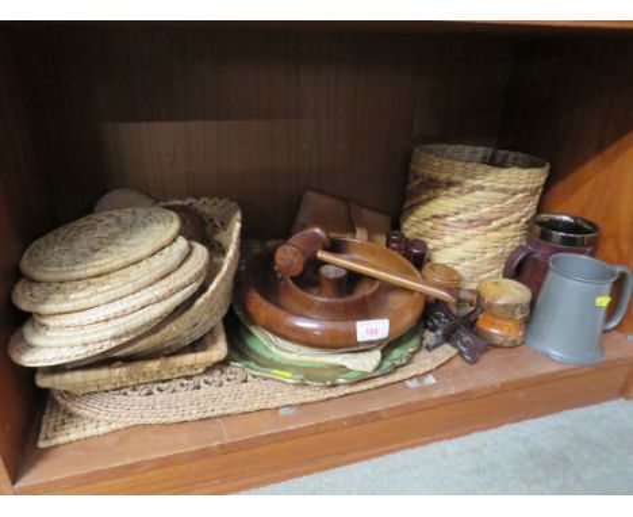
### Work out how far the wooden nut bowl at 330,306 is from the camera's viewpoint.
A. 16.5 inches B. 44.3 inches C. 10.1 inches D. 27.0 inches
D

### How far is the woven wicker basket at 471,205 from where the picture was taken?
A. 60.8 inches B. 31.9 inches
B

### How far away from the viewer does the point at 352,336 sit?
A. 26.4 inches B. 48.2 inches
A

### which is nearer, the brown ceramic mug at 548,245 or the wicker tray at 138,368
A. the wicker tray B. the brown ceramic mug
A

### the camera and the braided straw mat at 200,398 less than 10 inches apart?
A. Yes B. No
B

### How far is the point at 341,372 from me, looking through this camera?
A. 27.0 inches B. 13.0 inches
A

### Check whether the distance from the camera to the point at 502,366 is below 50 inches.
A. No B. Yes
B

